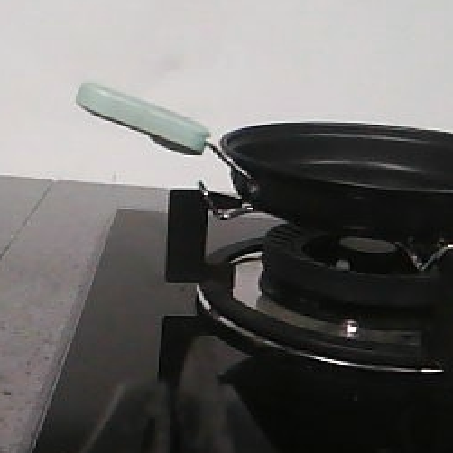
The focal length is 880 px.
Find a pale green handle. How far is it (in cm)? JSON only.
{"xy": [177, 132], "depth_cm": 41.5}
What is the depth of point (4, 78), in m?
0.711
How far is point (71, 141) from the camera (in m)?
0.729
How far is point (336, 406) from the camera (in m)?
0.364
